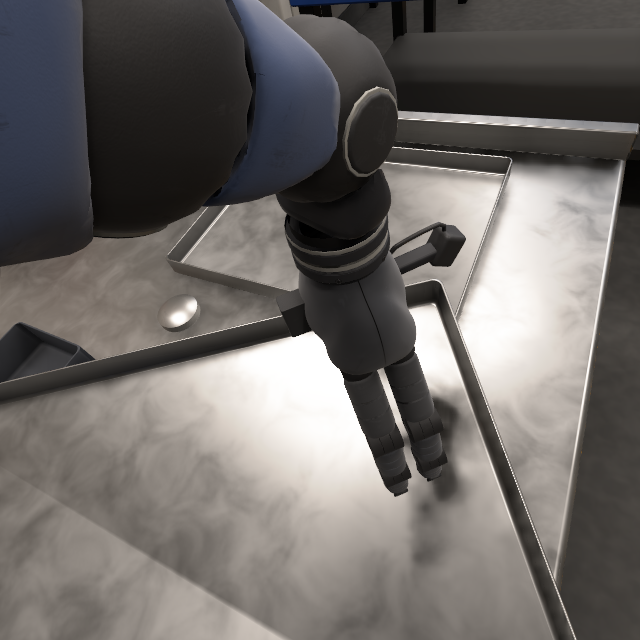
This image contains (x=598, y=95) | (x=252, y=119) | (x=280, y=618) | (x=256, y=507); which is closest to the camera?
(x=252, y=119)

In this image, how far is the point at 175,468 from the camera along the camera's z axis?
0.475 m

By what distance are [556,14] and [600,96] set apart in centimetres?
162.9

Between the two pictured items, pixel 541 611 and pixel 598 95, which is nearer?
pixel 541 611

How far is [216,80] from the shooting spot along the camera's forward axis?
0.113 m

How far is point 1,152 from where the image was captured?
77 millimetres

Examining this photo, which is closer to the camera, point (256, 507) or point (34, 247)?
point (34, 247)

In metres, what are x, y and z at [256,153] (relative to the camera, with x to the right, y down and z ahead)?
(-0.022, -0.057, 0.147)

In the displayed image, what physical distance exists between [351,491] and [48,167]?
0.408 meters

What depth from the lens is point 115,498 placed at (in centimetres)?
47.2

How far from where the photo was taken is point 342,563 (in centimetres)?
40.1

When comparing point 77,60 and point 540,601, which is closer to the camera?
point 77,60

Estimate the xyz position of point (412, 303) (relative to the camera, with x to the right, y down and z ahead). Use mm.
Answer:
(111, -20, 515)

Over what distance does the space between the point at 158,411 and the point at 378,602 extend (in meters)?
0.312

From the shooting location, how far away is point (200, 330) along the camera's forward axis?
65.7 centimetres

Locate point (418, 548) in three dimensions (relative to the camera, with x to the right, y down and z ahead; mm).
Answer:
(91, 210, 395)

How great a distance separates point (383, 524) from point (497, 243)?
43.8 centimetres

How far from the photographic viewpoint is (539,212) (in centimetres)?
66.2

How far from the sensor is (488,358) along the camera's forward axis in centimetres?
53.6

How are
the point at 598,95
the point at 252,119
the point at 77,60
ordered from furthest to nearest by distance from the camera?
the point at 598,95, the point at 252,119, the point at 77,60

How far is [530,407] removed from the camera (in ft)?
1.610

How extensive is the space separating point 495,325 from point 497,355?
0.150 feet

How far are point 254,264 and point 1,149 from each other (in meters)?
0.643
